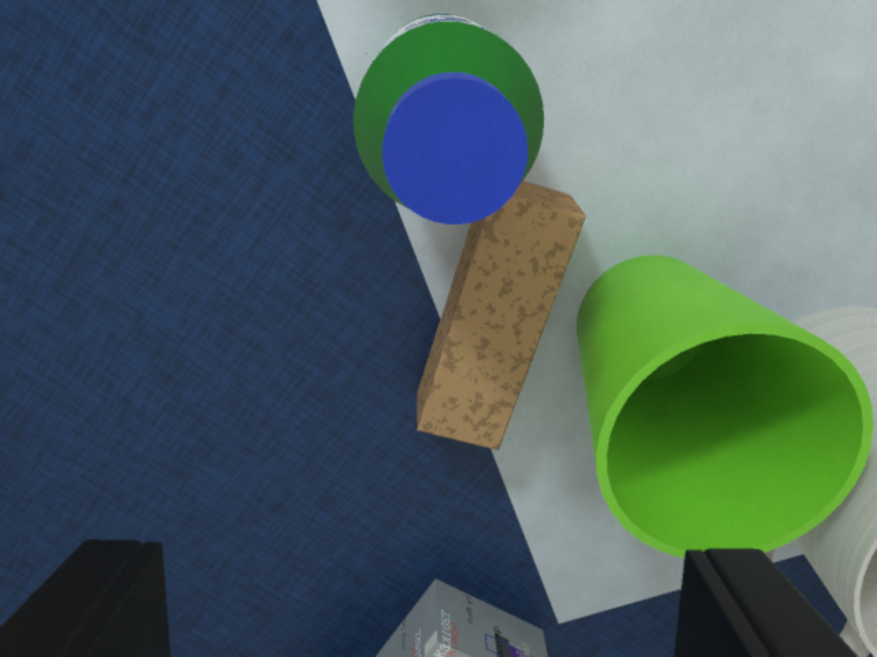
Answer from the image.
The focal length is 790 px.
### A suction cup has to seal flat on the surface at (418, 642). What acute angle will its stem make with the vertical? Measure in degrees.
about 90°

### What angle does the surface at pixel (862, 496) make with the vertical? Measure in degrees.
about 0°

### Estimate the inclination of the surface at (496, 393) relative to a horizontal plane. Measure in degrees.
about 0°

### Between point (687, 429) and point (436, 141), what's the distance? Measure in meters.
about 0.179 metres

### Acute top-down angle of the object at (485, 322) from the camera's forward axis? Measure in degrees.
about 19°

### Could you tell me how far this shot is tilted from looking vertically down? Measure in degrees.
about 23°

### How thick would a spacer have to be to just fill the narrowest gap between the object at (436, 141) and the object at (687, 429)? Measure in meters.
about 0.060 metres

